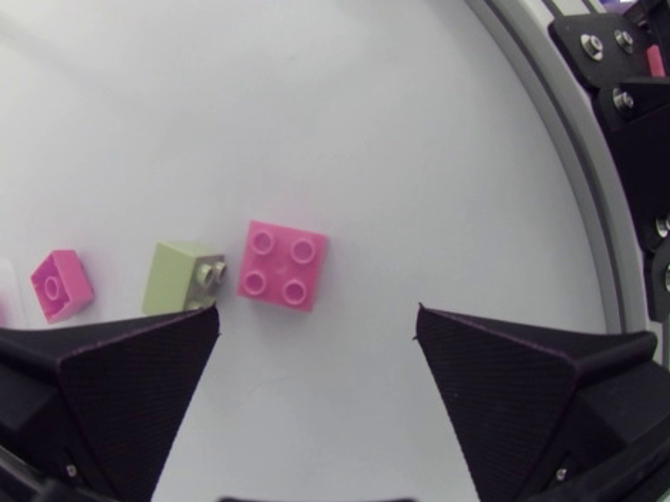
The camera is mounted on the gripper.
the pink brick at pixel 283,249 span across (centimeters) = 3.0
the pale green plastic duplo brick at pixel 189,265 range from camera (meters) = 0.115
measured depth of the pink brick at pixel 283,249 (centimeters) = 12.5
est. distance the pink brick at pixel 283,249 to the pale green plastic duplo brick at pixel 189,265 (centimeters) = 3.7
